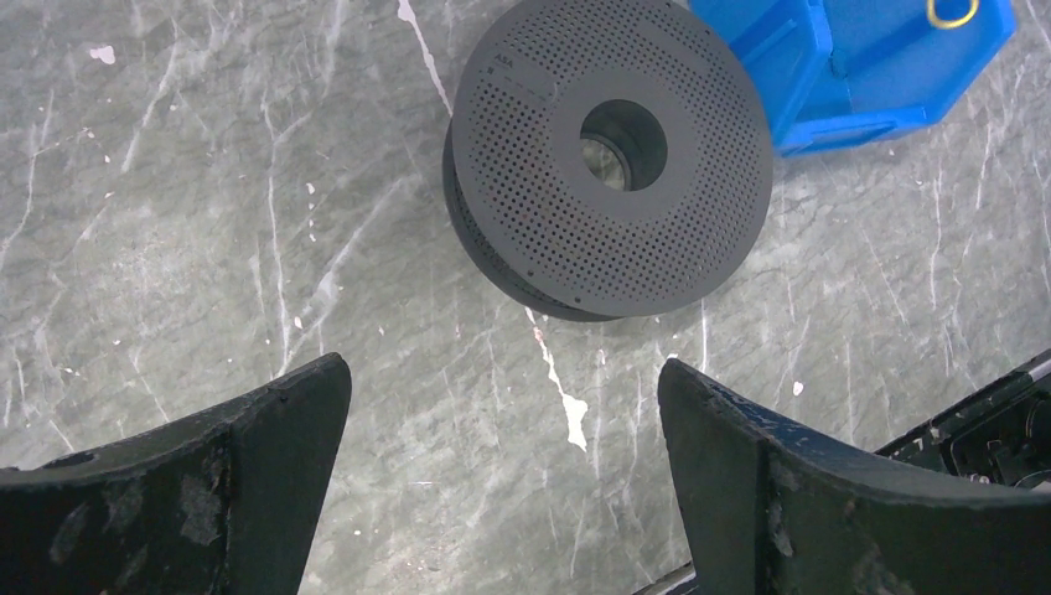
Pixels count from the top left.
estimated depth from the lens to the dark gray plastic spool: 38 centimeters
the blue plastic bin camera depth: 42 centimeters
